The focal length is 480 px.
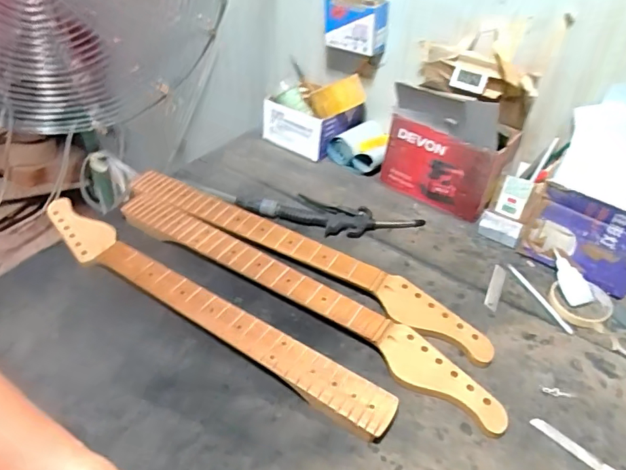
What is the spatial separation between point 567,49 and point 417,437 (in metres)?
0.598

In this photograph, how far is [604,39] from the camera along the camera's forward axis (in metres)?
0.685

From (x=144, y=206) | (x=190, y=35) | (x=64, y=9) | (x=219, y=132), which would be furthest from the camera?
(x=219, y=132)

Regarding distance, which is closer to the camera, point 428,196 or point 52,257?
point 52,257

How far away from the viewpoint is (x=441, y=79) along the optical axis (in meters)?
0.845

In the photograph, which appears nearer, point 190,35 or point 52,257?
point 52,257

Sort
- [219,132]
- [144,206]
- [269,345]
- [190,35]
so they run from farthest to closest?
[219,132] → [190,35] → [144,206] → [269,345]

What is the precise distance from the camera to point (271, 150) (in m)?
0.980

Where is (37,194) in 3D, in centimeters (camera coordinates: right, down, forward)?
(-93.9, -13.7, 163.7)

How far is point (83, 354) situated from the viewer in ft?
1.957

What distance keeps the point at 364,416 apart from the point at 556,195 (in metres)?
0.428

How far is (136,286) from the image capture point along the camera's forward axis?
0.684 m

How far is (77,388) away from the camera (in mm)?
563

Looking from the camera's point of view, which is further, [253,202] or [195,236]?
[253,202]

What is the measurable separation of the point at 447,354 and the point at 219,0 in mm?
863

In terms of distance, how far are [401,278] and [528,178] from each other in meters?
0.291

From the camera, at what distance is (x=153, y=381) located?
1.919 ft

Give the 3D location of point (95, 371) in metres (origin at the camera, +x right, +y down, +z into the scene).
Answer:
(-0.264, 0.165, 0.584)

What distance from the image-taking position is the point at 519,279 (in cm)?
75.0

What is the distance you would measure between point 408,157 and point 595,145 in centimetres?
29.1

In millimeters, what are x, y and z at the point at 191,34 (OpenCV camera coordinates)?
(-271, -447, 1075)

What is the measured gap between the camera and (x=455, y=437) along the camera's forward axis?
0.562 meters

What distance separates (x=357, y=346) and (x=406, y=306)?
3.72 inches
